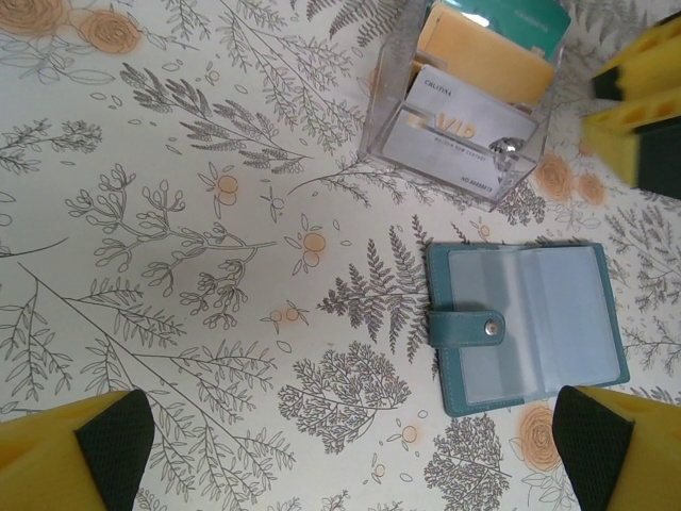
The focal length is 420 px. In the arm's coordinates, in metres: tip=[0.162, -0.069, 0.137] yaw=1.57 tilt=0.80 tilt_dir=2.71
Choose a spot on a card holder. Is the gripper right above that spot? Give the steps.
Card holder: pixel (527, 325)
Going straight down, the gripper lands at: (251, 385)
Gap right in the image: about 0.175 m
Gap up in the image: about 0.033 m
Image right, in the arm's axes = (cos(yaw), sin(yaw)) = (cos(1.57), sin(1.57)) = (0.001, 1.000)
Image up, in the arm's axes = (-sin(yaw), cos(yaw)) = (-1.000, 0.001)
Move = gap right * image right + gap up * image up = 0.175 * (0.001, 1.000) + 0.033 * (-1.000, 0.001) = (-0.033, 0.175) m
Target = tip + move = (0.162, -0.069) + (-0.033, 0.175) = (0.129, 0.106) m
Distance to move = sqrt((-0.033)^2 + 0.175^2) = 0.178 m
Lined up (within 0.02 m)? 0.178 >= 0.02, so no
